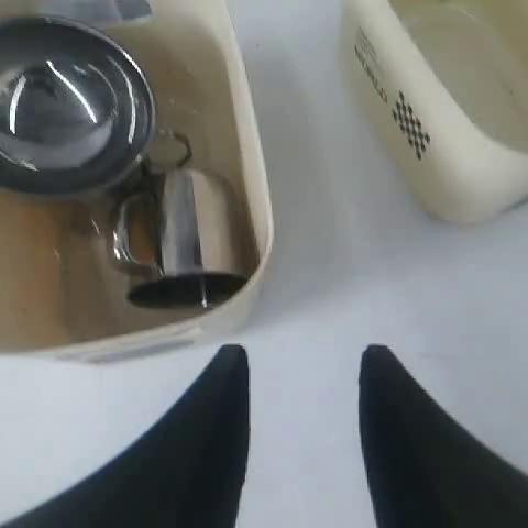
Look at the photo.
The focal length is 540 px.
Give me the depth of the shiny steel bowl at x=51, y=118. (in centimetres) 31.7 cm
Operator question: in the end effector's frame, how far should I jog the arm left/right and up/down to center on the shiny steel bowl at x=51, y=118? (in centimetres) 14.5 cm to the left, then 2.7 cm up
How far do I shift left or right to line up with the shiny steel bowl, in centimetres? 14.5 cm to the left
